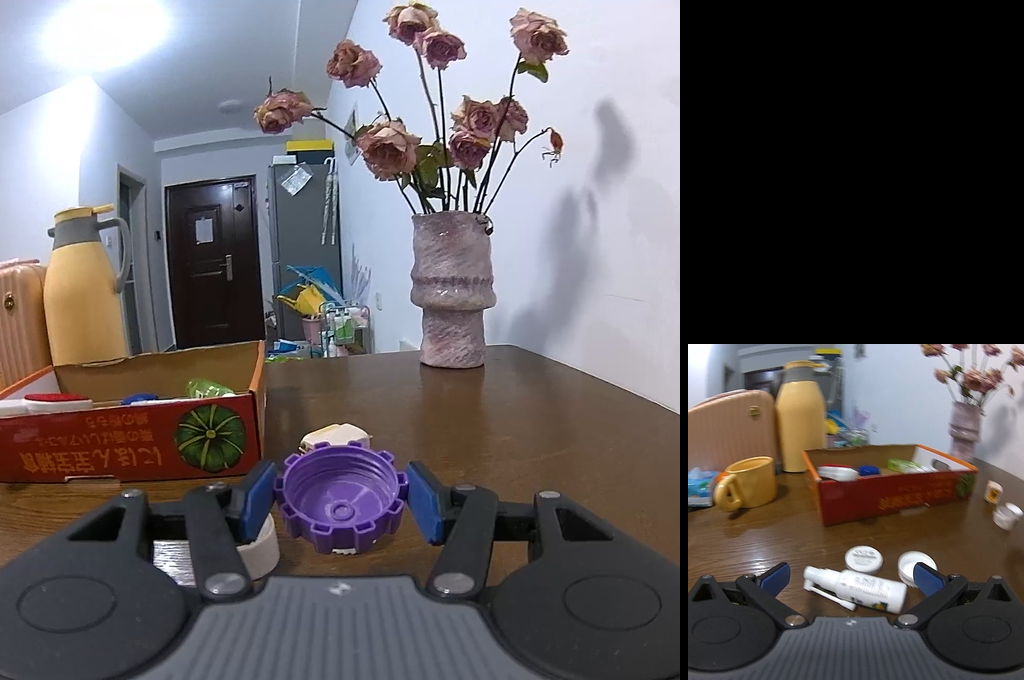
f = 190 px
1. So how far is the point at [938, 455] from the flat white round lid near [864, 559]?
[a] 0.370 m
[b] 0.250 m
[a] 0.370 m
2. Is the point at [938, 455] farther from the camera than the flat white round lid near [864, 559]?
[a] Yes
[b] No
[a] Yes
3. Next: the point at [840, 403] or the wooden table near [749, 540], which is closer to the camera?
[a] the wooden table near [749, 540]
[b] the point at [840, 403]
[a] the wooden table near [749, 540]
4. From the camera, how far is the point at [806, 607]?
[a] 0.164 m
[b] 0.245 m
[c] 0.366 m
[a] 0.164 m
5. So how far is the white spray bottle near [869, 588] from the wooden table near [749, 540]?
[a] 0.083 m
[b] 0.055 m
[c] 0.126 m
[d] 0.190 m
[d] 0.190 m
